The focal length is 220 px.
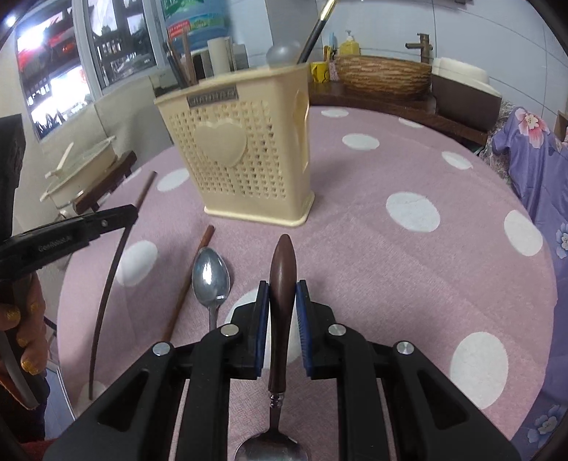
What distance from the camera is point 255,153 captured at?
18.5 centimetres

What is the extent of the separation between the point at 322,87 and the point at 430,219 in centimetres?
79.5

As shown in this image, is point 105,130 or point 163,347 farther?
point 105,130

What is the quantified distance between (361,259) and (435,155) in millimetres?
276

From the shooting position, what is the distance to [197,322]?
0.565ft

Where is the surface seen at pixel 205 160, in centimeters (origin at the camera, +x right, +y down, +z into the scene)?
(-7.9, -7.1, 21.0)

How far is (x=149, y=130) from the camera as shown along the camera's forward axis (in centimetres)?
86.8

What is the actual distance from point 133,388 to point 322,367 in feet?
0.20

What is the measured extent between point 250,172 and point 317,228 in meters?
0.09

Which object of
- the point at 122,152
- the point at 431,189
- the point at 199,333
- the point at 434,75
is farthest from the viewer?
the point at 122,152

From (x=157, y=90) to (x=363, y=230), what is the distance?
1.13 m

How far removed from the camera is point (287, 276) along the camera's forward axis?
0.12 metres

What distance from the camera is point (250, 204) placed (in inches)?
9.43

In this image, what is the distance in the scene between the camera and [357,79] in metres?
0.59

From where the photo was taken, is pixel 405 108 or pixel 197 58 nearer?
pixel 405 108

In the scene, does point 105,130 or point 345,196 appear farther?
point 105,130

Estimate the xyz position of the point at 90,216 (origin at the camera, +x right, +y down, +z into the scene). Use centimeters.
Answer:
(-13.7, -1.0, 11.5)

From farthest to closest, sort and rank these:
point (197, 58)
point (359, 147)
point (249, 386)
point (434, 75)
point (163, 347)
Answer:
point (197, 58), point (434, 75), point (359, 147), point (249, 386), point (163, 347)

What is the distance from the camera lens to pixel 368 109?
0.60 metres

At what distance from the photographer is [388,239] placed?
207 mm

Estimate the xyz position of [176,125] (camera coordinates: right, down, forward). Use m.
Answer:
(-0.104, -0.103, 0.183)

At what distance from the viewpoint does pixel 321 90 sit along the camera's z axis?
2.391 ft

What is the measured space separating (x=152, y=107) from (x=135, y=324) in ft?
3.50
